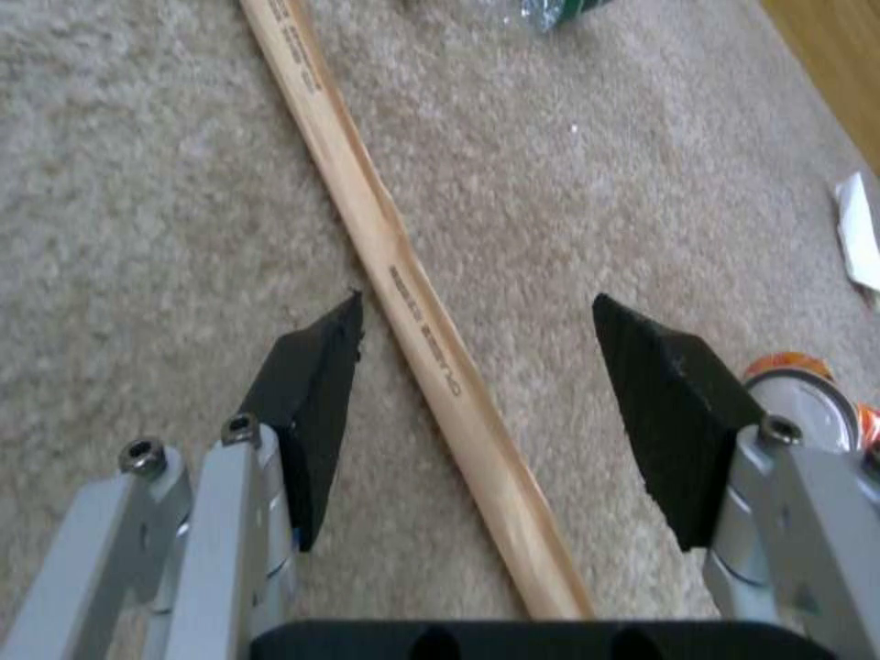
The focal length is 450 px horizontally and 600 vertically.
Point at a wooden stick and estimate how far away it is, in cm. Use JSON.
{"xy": [403, 283], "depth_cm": 14.8}
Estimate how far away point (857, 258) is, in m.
0.425
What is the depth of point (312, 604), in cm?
11.6
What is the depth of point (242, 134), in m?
0.147
